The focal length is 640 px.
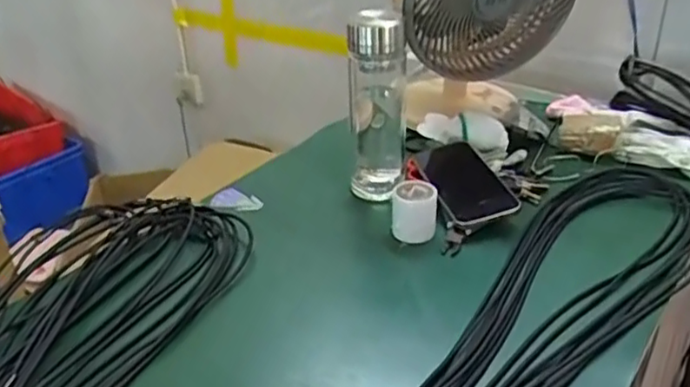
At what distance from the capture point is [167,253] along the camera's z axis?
66.5 cm

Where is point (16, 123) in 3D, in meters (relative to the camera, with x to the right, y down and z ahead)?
(-1.026, -0.219, 2.024)

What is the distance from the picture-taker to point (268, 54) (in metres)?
1.501

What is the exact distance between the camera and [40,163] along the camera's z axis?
1875 millimetres

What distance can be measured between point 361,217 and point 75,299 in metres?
0.306

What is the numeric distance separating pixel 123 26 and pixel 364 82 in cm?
116.6

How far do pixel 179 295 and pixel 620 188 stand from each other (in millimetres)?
518

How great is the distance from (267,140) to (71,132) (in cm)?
73.8

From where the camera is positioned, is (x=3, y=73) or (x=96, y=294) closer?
(x=96, y=294)

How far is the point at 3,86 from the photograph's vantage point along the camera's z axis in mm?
2034

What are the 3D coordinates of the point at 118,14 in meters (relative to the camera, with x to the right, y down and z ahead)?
(-0.575, -0.456, 1.641)

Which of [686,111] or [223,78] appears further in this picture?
[223,78]

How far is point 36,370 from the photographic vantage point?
1.703 ft

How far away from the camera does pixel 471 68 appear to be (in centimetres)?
81.8

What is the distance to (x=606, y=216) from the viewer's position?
2.414ft

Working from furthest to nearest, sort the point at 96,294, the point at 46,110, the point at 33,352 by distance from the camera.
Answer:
the point at 46,110
the point at 96,294
the point at 33,352

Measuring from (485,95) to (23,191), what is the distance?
1.538 metres

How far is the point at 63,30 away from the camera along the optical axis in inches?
70.51

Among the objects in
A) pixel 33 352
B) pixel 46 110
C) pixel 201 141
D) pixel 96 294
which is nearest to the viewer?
pixel 33 352

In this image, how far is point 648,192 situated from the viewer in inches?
29.71

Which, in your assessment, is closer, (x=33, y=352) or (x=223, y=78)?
(x=33, y=352)

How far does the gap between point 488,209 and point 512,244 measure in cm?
4.4

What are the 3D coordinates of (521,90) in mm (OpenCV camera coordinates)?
(279, -162, 1005)
